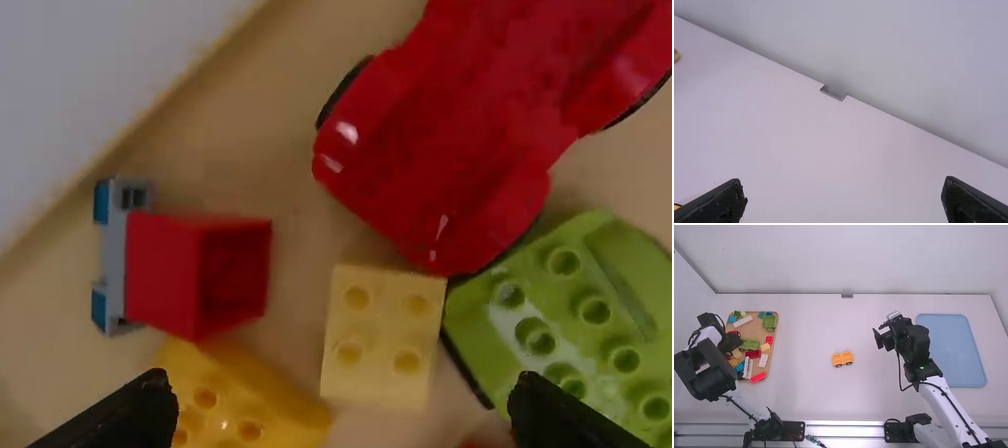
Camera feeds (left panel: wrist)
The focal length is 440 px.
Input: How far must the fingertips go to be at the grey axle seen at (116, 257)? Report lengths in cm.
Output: Close to 8.4 cm.
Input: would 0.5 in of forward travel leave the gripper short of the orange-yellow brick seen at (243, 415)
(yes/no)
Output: yes
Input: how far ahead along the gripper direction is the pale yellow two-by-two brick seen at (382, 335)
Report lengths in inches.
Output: Still 1.3 in.
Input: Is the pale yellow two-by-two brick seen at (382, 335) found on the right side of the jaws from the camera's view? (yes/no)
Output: yes
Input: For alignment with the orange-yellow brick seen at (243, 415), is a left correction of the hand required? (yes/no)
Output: yes
